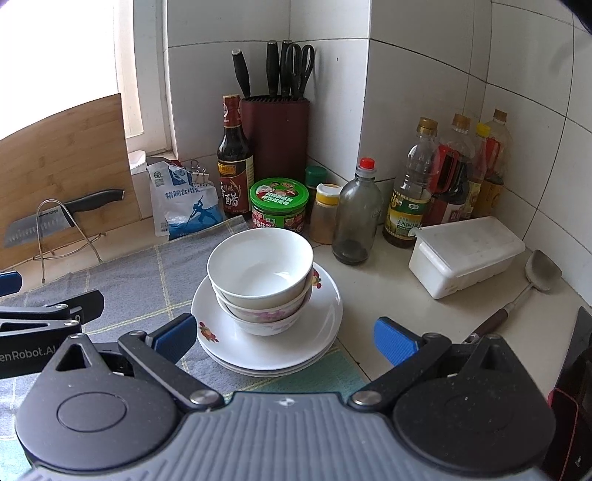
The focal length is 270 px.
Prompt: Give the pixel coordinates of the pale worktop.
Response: [385, 292]

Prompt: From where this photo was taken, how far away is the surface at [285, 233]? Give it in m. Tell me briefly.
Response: Around 0.350 meters.

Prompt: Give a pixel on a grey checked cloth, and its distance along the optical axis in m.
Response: [122, 281], 0.423 meters

